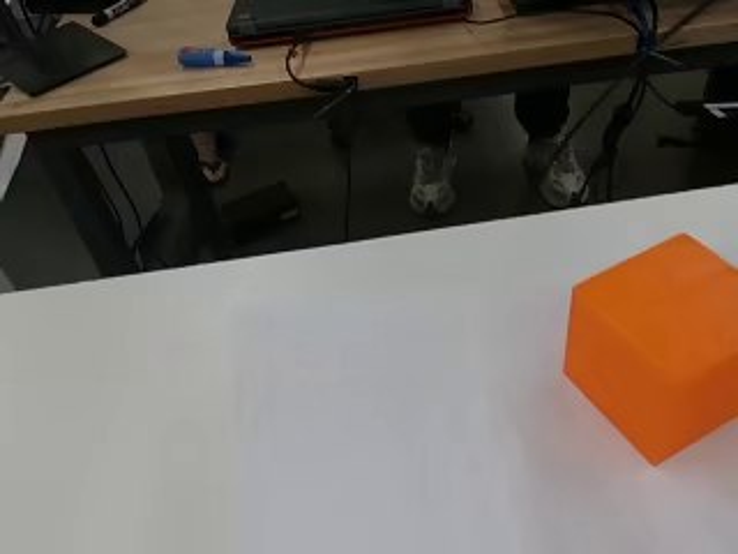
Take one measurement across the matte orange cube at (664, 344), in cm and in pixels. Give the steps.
Physical span ≈ 10.4 cm
Endpoints: (618, 266), (715, 429)
Apparent span = sqrt((715 - 618)^2 + (429 - 266)^2) = 190 px
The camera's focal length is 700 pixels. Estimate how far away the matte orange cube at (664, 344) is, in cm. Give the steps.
Distance = focal length * physical span / apparent span = 700 * 10.4 / 190 = 38.3 cm
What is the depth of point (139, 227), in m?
1.85
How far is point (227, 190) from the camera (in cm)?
211.7
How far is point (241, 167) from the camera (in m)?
2.19
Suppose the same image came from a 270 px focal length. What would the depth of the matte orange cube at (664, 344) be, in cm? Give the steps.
Distance = focal length * physical span / apparent span = 270 * 10.4 / 190 = 14.8 cm
